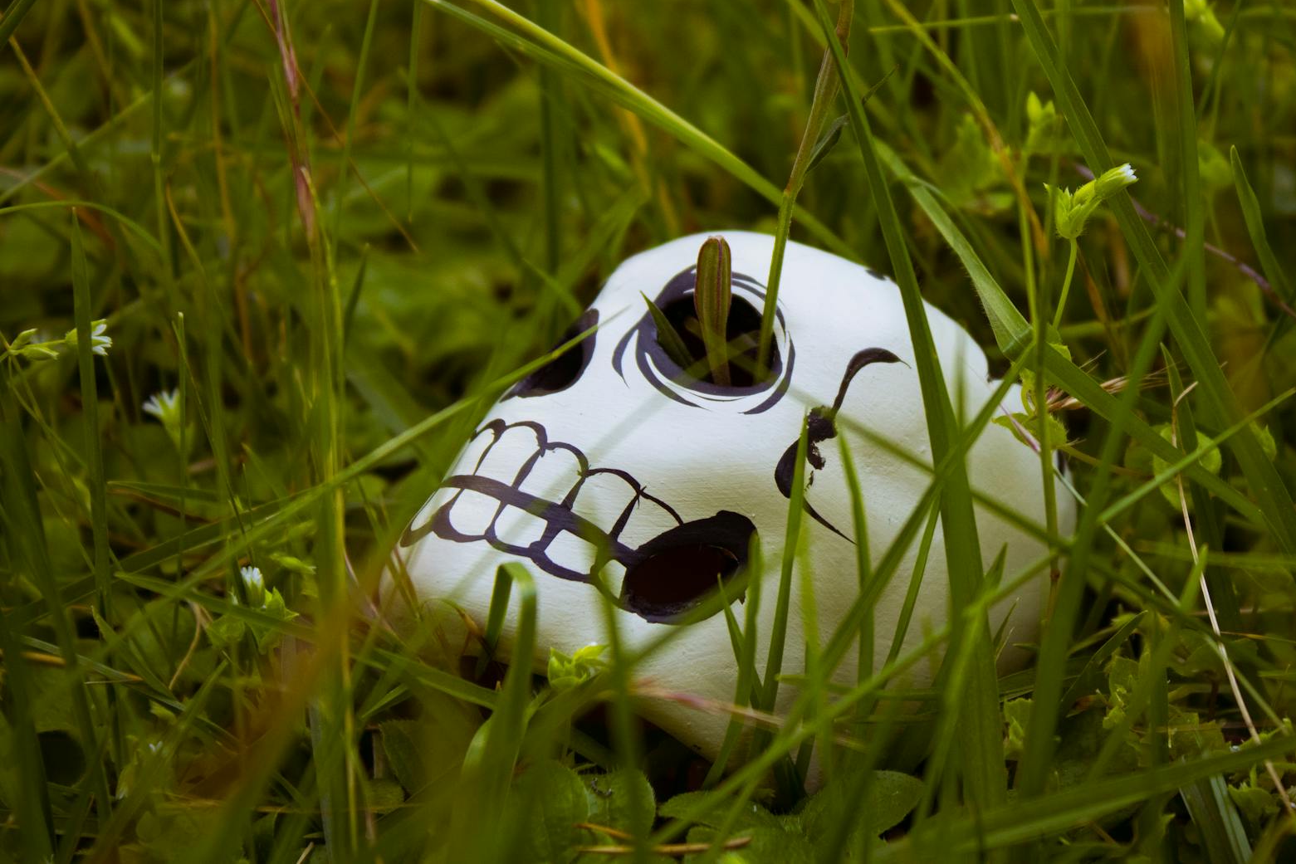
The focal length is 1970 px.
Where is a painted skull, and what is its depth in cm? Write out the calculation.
Pixel: (719, 473)
Edges: (402, 542), (1018, 410)
Size in the image = √((1018 - 402)² + (542 - 410)²) = 630 px
Physical size ≈ 8.8 cm
Distance = focal length × physical size / size in the image = 1970 × 8.8 / 630 = 27.5 cm
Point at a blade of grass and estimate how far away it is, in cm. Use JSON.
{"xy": [957, 487], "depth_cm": 24.6}
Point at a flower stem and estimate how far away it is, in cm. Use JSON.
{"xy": [799, 171], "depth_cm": 26.7}
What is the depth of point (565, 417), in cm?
27.8
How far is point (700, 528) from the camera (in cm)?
27.2
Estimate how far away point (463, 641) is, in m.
0.271
